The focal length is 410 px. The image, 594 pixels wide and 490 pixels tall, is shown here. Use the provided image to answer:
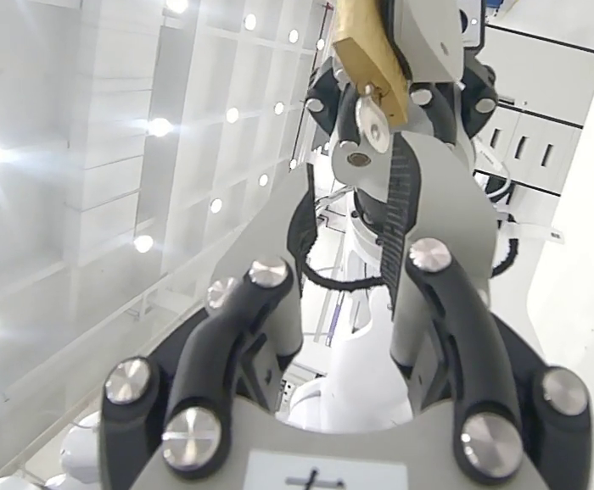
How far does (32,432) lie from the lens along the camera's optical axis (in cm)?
494.7

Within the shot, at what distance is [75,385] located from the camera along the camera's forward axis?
5.488 metres

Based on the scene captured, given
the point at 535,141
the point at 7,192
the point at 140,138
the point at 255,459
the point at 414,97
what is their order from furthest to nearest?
the point at 140,138 → the point at 7,192 → the point at 535,141 → the point at 414,97 → the point at 255,459

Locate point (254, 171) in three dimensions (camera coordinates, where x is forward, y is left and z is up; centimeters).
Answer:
(731.6, 70.4, 132.9)

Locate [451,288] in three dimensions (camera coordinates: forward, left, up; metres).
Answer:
(0.091, -0.035, -0.010)

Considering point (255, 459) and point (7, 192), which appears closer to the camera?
point (255, 459)

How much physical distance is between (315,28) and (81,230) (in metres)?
5.371

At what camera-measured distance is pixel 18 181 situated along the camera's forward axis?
3.760m

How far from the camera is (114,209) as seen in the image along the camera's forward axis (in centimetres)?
487.5

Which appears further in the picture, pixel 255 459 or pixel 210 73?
pixel 210 73

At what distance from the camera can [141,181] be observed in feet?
17.368

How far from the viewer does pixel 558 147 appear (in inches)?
73.63

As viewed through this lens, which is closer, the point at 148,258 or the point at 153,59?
the point at 153,59

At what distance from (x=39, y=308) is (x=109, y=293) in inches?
38.82

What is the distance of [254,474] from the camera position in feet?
0.251

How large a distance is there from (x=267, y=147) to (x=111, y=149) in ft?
11.281

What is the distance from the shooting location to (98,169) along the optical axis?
4.324m

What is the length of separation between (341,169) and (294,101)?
781.7 centimetres

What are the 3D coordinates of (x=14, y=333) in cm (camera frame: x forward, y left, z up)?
(432.5, 279.5, -88.2)

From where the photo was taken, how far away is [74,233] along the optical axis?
14.749ft

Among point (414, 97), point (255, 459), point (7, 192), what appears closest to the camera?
point (255, 459)

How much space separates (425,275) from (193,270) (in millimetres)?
6870

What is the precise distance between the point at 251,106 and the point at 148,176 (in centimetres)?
218.4
